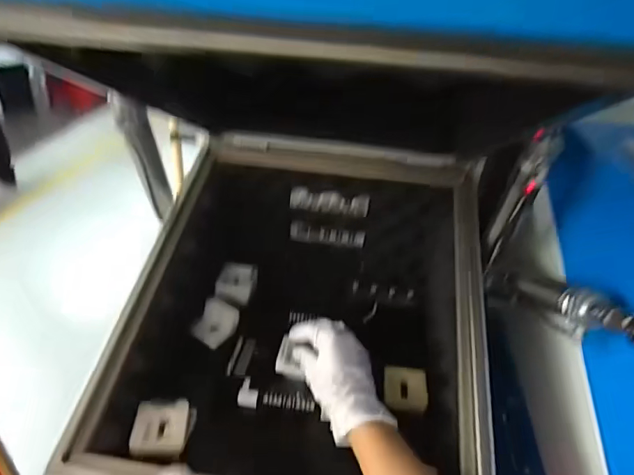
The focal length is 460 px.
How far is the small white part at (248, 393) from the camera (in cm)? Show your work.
Endpoints: (247, 377), (247, 408)
Physical size: about 3.4 cm
Size in the image = 408 - 377 = 31 px
Depth = focal length * physical size / size in the image = 460 * 3.4 / 31 = 50.5 cm
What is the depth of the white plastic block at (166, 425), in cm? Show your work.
Endpoints: (132, 427), (192, 427)
Physical size: about 6.0 cm
Size in the image = 192 - 132 = 60 px
Depth = focal length * physical size / size in the image = 460 * 6.0 / 60 = 46.0 cm
